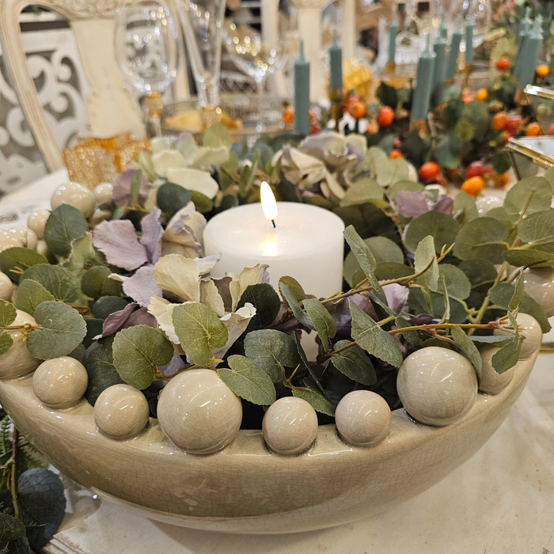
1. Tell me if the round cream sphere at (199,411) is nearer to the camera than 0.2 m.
Nope
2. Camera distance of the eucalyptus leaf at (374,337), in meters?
About 0.458 m
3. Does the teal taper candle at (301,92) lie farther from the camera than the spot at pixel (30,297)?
Yep
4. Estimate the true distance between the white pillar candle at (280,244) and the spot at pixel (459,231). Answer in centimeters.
About 13.1 cm
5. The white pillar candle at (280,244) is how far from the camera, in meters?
About 0.588 m
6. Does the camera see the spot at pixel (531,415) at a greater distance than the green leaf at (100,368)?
Yep
